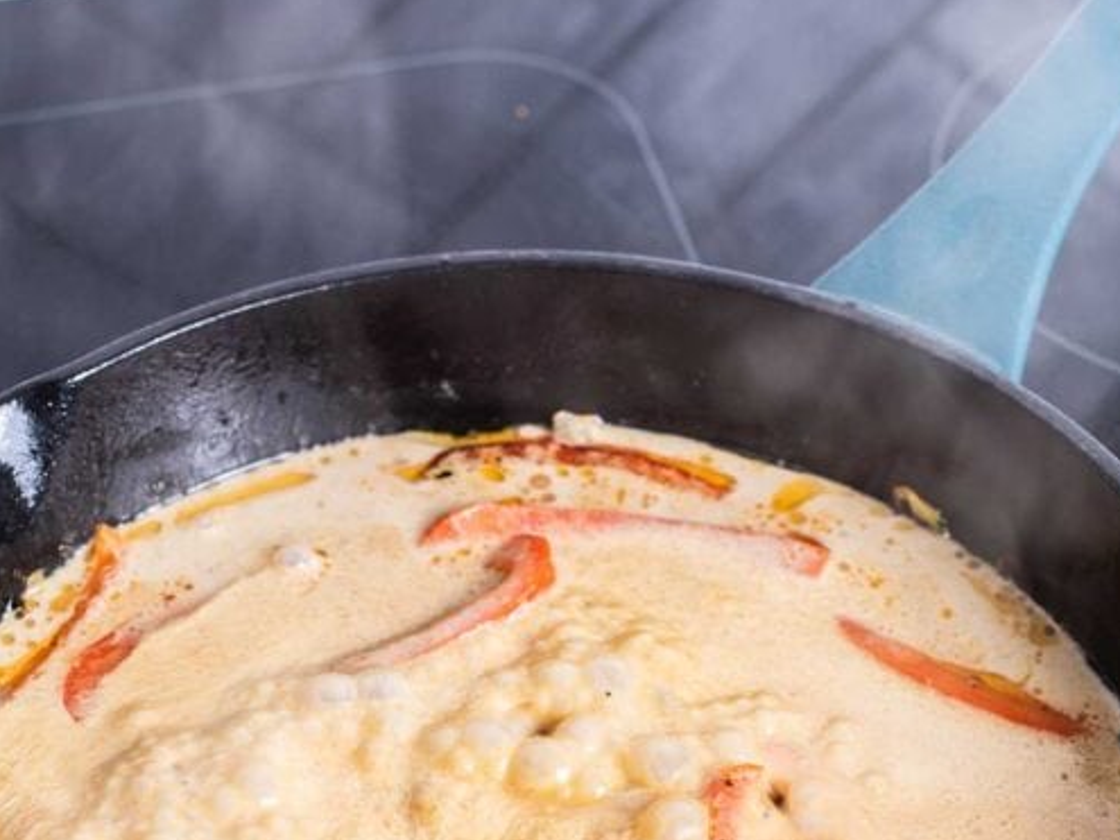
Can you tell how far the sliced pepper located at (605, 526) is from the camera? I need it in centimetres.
82.1 cm
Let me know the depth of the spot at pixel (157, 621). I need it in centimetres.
80.7 cm
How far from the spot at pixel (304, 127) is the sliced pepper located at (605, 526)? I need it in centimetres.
16.5 cm
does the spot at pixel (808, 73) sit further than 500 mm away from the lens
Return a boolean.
true
